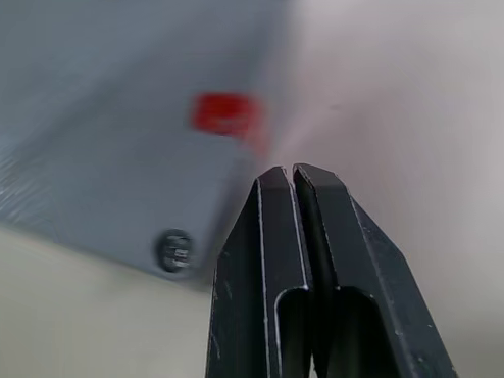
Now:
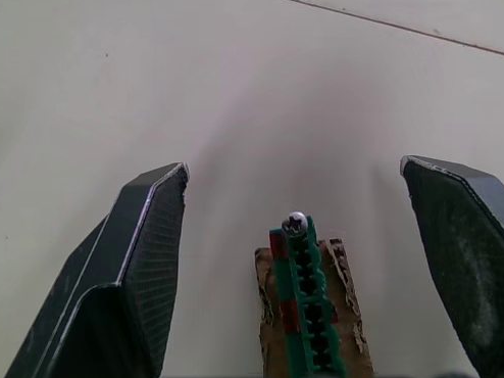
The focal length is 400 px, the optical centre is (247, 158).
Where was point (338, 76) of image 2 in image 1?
out of view
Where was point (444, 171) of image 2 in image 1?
on the gripper
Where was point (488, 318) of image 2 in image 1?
on the gripper
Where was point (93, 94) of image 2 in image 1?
[471, 37]
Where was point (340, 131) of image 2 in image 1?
out of view
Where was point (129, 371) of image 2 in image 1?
on the gripper
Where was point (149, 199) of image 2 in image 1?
on the gripper
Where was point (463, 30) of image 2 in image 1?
out of view
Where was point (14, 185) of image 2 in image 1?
[392, 108]
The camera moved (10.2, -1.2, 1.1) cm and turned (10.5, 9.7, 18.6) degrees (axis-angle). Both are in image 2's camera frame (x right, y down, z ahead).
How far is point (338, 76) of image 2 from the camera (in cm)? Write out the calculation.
Match in image 1: out of view, so can't triangulate
Depth ≈ 14.5 cm
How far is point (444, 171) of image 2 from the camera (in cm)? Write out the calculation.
Match in image 1: it moves with the camera, so can't triangulate
Depth ≈ 8.2 cm
